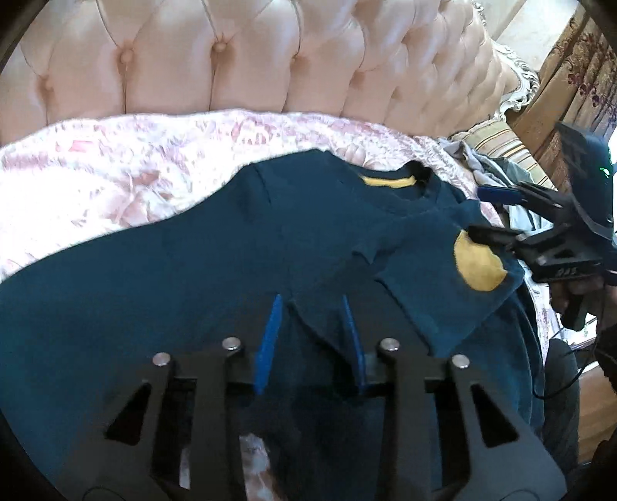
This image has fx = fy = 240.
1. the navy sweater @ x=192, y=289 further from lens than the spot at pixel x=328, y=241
no
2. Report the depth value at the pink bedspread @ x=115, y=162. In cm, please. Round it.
roughly 15cm
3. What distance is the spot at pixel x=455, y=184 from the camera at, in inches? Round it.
roughly 15in
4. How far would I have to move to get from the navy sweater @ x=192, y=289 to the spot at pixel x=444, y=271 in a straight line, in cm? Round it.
roughly 18cm
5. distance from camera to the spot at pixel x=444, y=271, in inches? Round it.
roughly 7in
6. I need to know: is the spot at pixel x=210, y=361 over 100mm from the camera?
no
